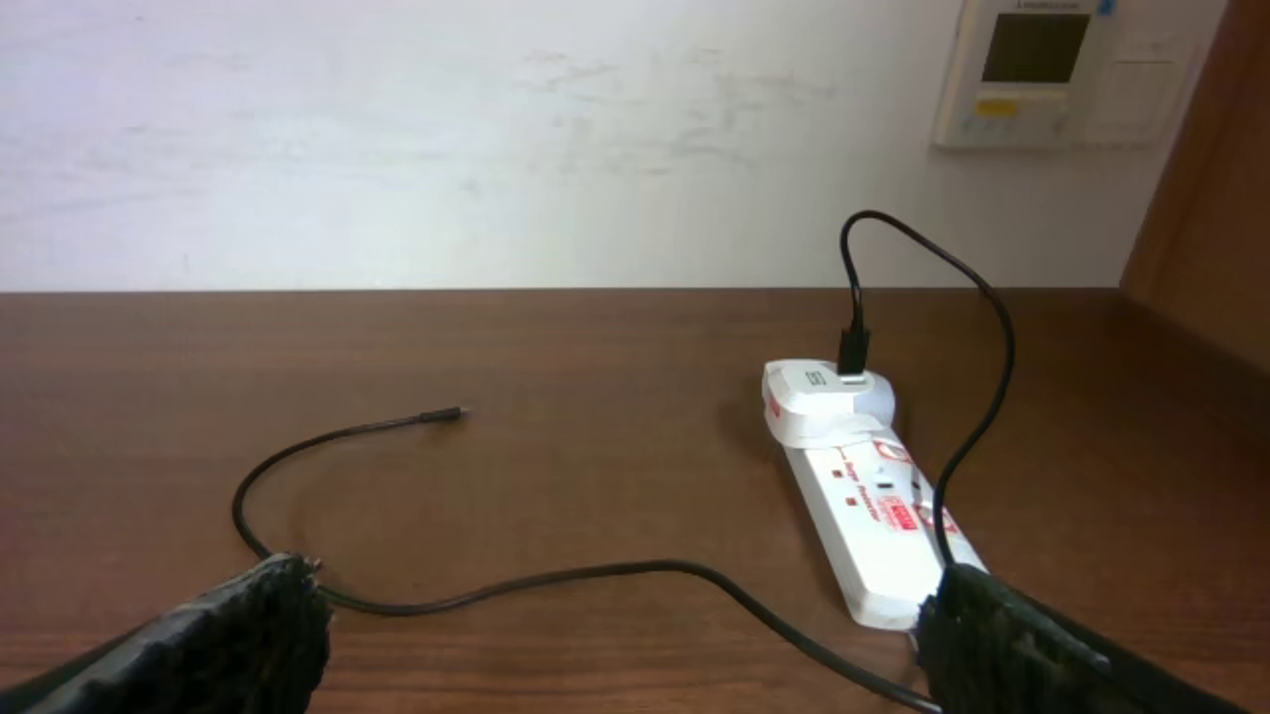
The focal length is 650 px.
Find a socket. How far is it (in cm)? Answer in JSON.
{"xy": [874, 518], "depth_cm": 31.7}
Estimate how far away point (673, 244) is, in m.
0.61
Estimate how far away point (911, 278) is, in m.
0.64
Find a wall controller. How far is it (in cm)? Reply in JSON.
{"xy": [1036, 72], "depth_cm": 54.3}
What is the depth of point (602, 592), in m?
0.31
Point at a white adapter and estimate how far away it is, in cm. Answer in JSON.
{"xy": [830, 403], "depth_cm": 35.9}
